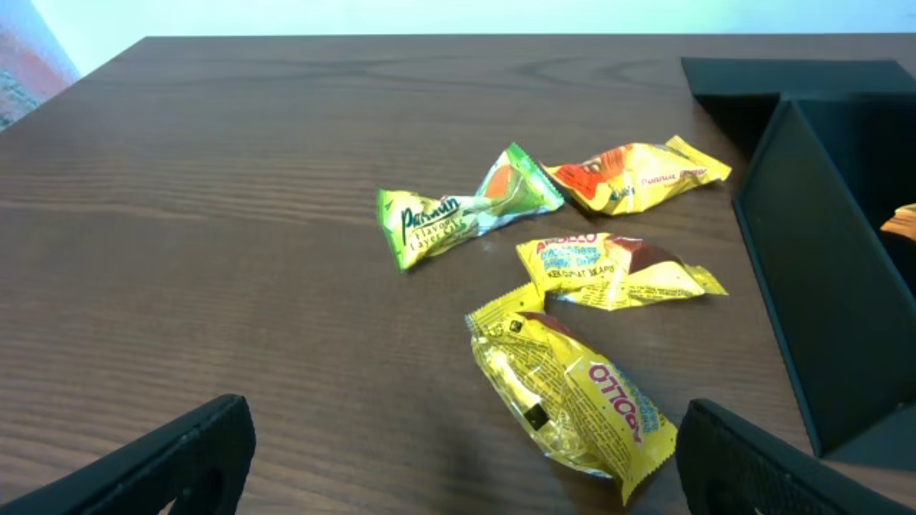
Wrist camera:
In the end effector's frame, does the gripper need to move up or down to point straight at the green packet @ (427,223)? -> It's down.
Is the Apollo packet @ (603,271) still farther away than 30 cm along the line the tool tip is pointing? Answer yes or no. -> No
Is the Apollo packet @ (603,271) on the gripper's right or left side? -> Right, no doubt.
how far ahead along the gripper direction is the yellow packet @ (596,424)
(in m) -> The yellow packet @ (596,424): 0.077 m.
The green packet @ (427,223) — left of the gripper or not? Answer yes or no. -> Yes
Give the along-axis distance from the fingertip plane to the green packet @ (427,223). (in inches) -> It's 8.0 in.
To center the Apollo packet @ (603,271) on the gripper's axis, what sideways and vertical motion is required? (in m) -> Move 0.081 m right and 0.051 m down.
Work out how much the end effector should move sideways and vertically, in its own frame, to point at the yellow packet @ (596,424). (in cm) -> It's 5.9 cm right and 8.0 cm down.
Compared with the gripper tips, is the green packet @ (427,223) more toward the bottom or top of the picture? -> The green packet @ (427,223) is nearer the top of the picture than the gripper tips.
